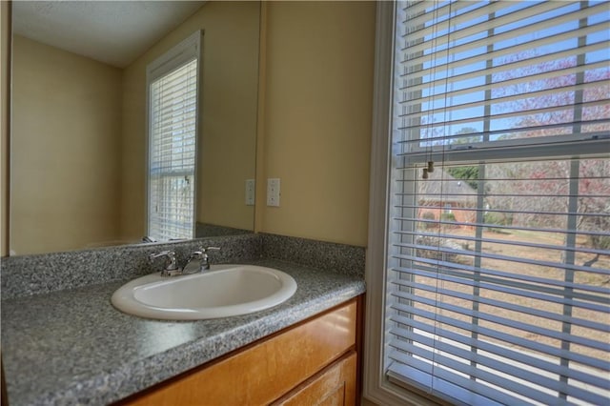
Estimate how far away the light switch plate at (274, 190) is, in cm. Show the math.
Edge pixels: (273, 178), (273, 206)
True size ≈ 12.9 cm
Size in the image = 206 - 178 = 28 px
Focal length ≈ 300 px
Depth = focal length * true size / size in the image = 300 * 12.9 / 28 = 138.2 cm
